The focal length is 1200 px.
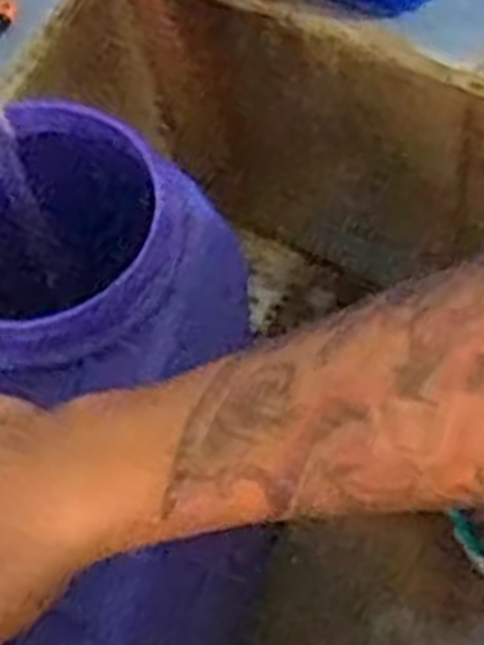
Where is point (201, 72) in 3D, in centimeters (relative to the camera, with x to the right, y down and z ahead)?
(-2.8, -17.4, 82.9)

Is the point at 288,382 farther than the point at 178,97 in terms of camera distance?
No

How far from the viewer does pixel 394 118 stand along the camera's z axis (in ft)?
2.474

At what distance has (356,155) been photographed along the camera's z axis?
2.681 feet

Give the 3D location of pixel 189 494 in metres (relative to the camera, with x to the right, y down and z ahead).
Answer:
(-0.017, 0.057, 0.402)

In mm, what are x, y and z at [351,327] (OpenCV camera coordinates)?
(36, 1, 396)

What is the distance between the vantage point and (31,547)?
0.410 meters

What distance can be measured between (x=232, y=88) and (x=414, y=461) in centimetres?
48.5

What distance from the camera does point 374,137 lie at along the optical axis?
30.97 inches

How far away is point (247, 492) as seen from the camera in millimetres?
401

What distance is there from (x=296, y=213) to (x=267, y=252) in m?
0.046

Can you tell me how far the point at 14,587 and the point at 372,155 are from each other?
0.472m

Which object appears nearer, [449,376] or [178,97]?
[449,376]

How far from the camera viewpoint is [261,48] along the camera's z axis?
76.2cm

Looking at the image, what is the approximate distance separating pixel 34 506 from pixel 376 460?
116 millimetres

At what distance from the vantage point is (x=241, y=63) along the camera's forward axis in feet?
2.594

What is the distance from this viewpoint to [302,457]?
1.295ft

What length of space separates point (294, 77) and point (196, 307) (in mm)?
283

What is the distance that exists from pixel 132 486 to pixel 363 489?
7.7 cm

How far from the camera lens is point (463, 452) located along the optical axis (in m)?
0.381
